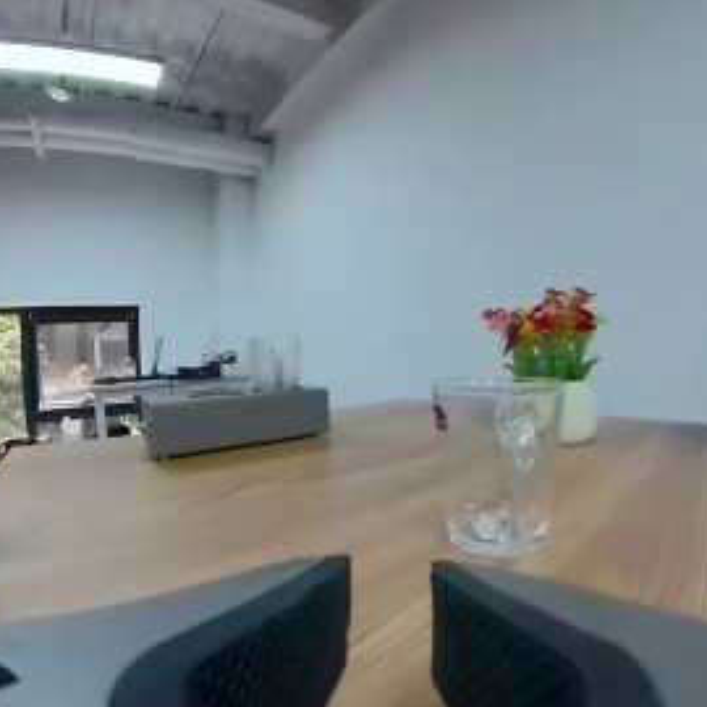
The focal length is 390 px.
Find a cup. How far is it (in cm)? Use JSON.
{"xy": [496, 422], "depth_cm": 19.9}
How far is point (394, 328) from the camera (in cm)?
176.7
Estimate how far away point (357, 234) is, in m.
1.941
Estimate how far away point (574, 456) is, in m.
0.400
